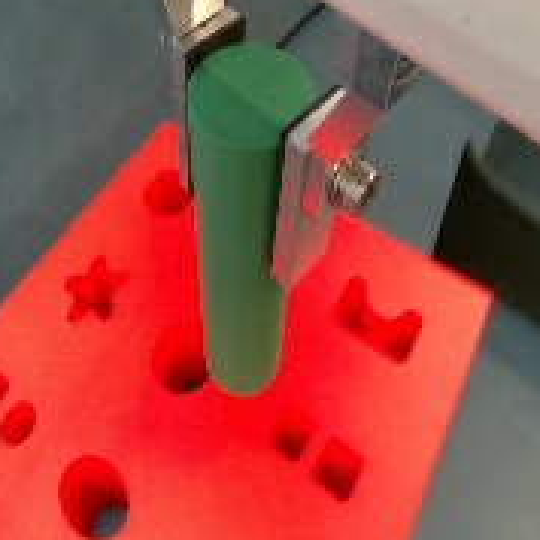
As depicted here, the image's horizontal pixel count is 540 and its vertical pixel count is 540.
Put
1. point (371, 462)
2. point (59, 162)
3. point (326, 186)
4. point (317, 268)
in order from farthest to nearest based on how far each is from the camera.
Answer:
point (59, 162), point (317, 268), point (371, 462), point (326, 186)

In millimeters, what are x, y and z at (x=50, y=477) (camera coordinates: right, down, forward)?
(-103, 73, 209)

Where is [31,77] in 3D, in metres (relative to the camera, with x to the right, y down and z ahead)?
(-0.171, -0.105, 0.331)

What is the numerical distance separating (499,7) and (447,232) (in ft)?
0.894

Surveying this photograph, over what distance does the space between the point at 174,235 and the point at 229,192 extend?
170 mm

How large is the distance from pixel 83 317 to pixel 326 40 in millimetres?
337

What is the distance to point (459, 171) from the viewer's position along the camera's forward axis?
29.8cm

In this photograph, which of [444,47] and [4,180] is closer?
[444,47]

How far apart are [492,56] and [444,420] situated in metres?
0.184

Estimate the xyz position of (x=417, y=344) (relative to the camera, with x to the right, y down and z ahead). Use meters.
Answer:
(0.074, 0.029, 0.249)

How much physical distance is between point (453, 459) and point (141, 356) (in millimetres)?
177

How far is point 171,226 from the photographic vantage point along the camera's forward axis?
29.0cm

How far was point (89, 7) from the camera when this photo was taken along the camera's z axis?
1.179ft

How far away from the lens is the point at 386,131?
414mm

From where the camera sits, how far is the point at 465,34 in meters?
0.068

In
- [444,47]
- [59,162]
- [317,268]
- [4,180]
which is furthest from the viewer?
[59,162]

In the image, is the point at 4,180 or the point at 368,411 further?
the point at 4,180

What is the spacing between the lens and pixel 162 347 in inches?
9.96

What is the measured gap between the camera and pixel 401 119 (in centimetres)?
42.1

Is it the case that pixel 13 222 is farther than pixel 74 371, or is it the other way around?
pixel 13 222

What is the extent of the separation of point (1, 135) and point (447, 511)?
1.088 feet

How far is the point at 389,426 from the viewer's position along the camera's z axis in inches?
8.88

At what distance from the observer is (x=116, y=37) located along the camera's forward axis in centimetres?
37.1
